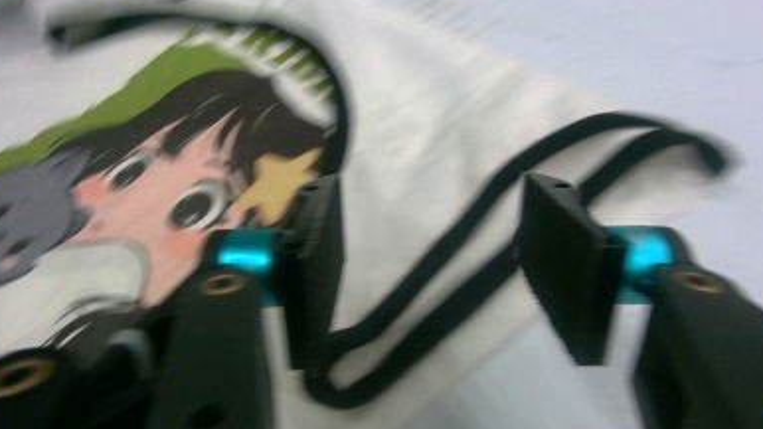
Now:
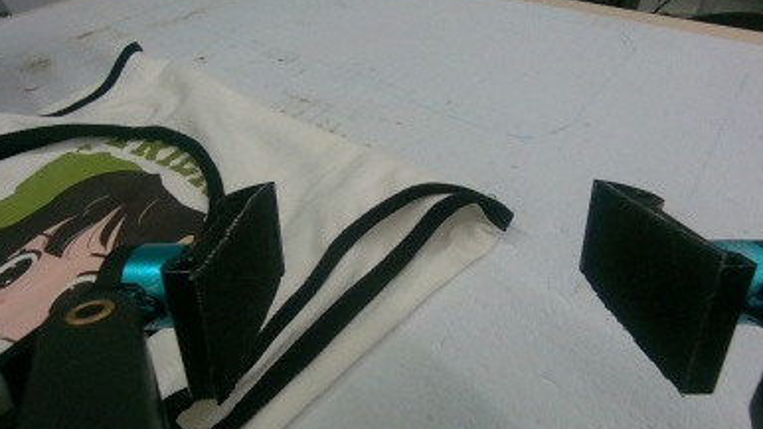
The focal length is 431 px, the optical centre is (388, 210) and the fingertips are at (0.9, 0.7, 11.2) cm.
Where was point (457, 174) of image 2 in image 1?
[639, 103]
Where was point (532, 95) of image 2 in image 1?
[735, 9]
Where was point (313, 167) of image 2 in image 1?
[456, 80]
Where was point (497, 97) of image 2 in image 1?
[685, 9]
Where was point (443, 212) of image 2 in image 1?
[640, 151]
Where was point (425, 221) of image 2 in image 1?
[616, 160]
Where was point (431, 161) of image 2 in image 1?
[603, 84]
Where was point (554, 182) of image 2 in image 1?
out of view
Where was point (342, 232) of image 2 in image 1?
[504, 163]
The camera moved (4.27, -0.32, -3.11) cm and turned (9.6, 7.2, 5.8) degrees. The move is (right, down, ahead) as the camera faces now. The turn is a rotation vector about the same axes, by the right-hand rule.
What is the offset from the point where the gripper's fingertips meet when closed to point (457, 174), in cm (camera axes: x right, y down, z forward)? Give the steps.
Match in image 1: (639, 103)
Lens distortion: small
Corrected for the turn = (639, 103) rotated by (-9.6, -7.2, -5.8) degrees = (558, 161)
Disparity in x = 558 - 457 = 101 px
Pixels from centre = 558 - 388 = 170 px
Depth = (focal length · move right - pixels from centre · move ahead) / disparity = (431 · 4.27 - 170 · (-3.11)) / 101 = (1840.37 - (-528.7)) / 101 = 2369.07 / 101 = 23.5 cm
Right of the camera = (x - centre x) · depth / focal length = (457 - 388) · 23.5 / 431 = 3.8 cm
Down from the camera = (y - centre y) · depth / focal length = (174 - 210) · 23.5 / 431 = -2.0 cm
From the fingertips = (right, down, depth) - fingertips = (3.8, -2.0, 23.5) - (0.9, 0.7, 11.2) = (2.9, -2.7, 12.3) cm
Would the fingertips close on that exact spot? no
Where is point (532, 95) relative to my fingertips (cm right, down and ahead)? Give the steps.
Match in image 1: (735, 9)
Lens distortion: small
Corrected for the turn = (735, 9) rotated by (-9.6, -7.2, -5.8) degrees = (621, 77)
Disparity in x = 621 - 532 = 89 px
Pixels from centre = 621 - 388 = 233 px
Depth = (focal length · move right - pixels from centre · move ahead) / disparity = (431 · 4.27 - 233 · (-3.11)) / 89 = (1840.37 - (-724.63)) / 89 = 2565 / 89 = 28.8 cm
Right of the camera = (x - centre x) · depth / focal length = (532 - 388) · 28.8 / 431 = 9.6 cm
Down from the camera = (y - centre y) · depth / focal length = (95 - 210) · 28.8 / 431 = -7.7 cm
From the fingertips = (right, down, depth) - fingertips = (9.6, -7.7, 28.8) - (0.9, 0.7, 11.2) = (8.7, -8.4, 17.6) cm
Would the fingertips close on that exact spot? no
